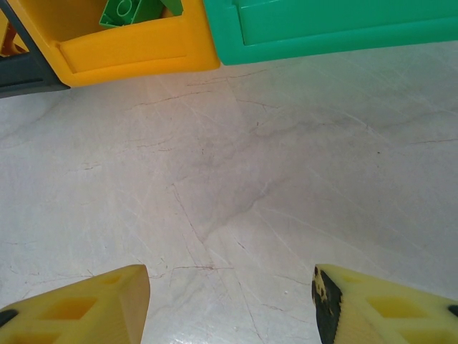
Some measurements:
Input: Do you know how far the fingertips are from the yellow bin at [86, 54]?
(a) 13.2 inches (b) 53.5 inches (c) 6.6 inches (d) 26.6 inches
Output: (c) 6.6 inches
